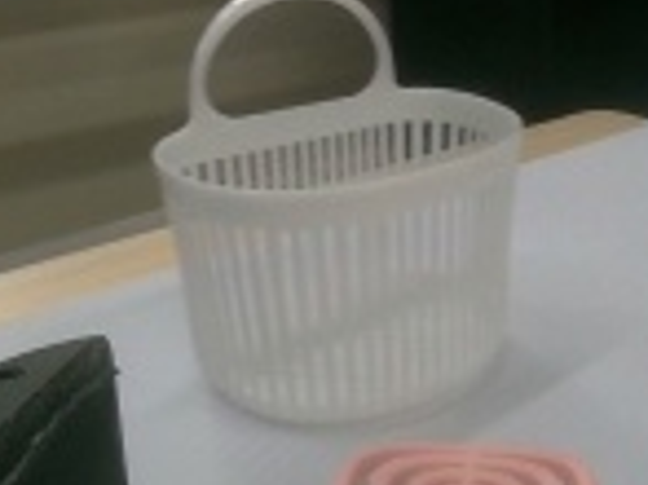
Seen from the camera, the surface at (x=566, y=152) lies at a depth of 0.62 metres.
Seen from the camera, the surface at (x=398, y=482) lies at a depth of 0.26 metres.
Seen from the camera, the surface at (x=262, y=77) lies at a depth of 1.75 metres.
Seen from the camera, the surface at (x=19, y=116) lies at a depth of 1.54 metres.
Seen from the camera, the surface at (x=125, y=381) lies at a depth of 0.38 metres.
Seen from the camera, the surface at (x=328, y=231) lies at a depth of 0.30 metres.
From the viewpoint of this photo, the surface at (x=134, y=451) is 0.34 metres away.
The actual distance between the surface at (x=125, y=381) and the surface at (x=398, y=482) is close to 0.15 metres.
